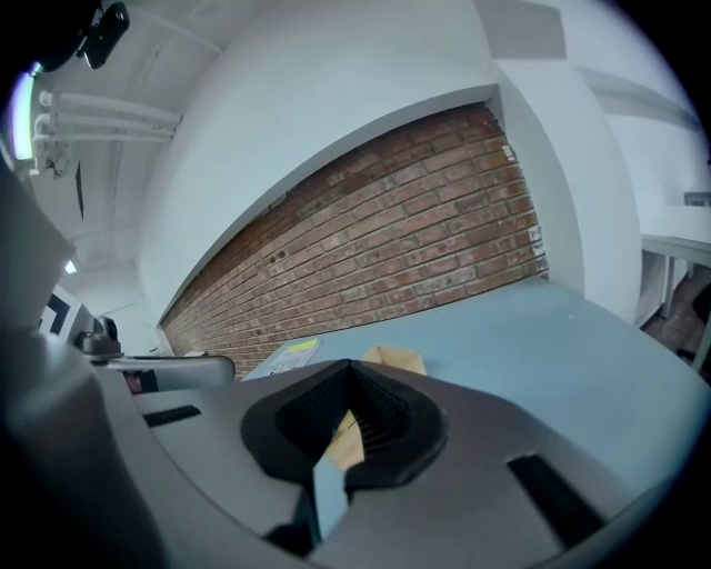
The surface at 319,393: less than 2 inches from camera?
no
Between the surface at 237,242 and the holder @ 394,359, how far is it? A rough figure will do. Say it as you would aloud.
forty inches
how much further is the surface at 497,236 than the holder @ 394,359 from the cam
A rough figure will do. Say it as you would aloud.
five inches
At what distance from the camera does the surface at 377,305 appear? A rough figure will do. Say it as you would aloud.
twenty-seven inches
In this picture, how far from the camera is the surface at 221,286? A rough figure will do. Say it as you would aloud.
forty inches
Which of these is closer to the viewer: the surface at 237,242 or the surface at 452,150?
the surface at 452,150
